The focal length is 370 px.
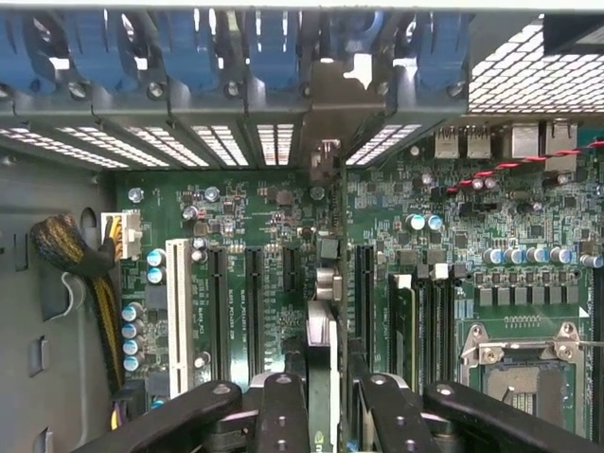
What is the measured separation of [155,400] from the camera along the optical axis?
0.666ft

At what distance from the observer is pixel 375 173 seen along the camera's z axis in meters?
0.212

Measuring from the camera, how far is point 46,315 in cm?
15.2

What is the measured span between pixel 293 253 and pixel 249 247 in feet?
0.081

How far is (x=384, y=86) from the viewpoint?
0.102 metres

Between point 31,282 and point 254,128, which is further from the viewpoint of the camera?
point 31,282

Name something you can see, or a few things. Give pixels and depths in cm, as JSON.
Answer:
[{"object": "gpu", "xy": [322, 355], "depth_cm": 12.7}]

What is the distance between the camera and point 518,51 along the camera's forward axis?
112 millimetres

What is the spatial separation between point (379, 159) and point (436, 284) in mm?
77

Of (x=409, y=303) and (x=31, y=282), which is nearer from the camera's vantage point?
(x=31, y=282)

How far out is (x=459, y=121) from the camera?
0.611 feet

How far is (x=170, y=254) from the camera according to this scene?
194mm

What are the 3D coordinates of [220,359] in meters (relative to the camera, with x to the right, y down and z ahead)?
(-0.045, 0.074, 0.205)

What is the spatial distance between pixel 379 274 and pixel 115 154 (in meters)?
0.146

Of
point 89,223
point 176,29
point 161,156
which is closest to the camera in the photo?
point 176,29

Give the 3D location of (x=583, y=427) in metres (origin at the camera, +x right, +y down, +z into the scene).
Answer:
(0.168, 0.120, 0.219)

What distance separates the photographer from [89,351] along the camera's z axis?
185mm

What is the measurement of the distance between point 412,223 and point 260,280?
0.292 feet
